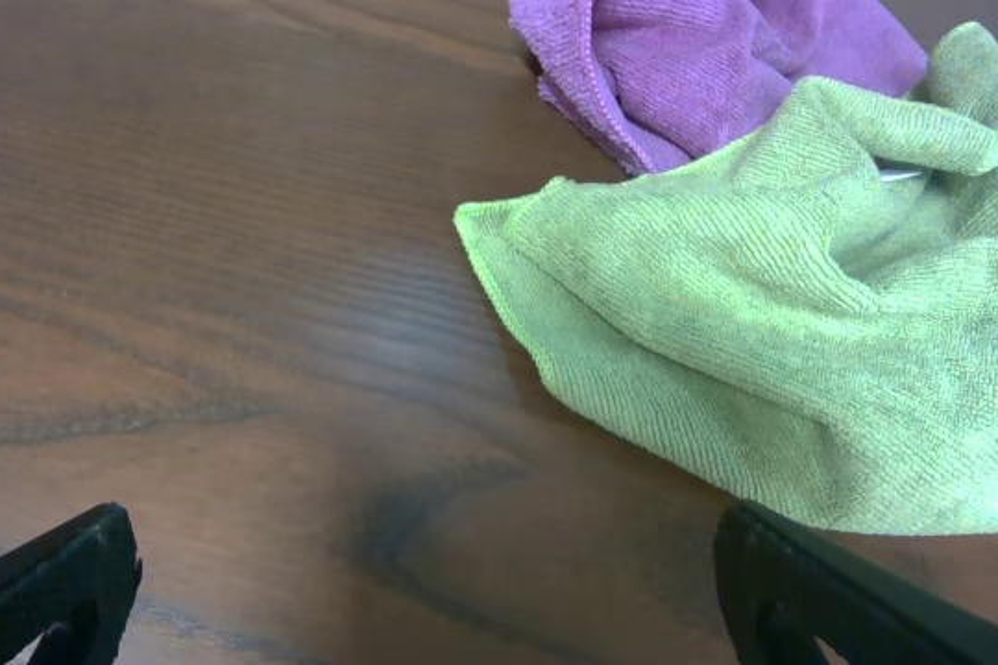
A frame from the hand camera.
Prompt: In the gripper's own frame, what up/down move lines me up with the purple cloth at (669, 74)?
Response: 0.065 meters up

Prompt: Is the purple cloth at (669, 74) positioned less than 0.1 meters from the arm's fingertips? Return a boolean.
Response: False

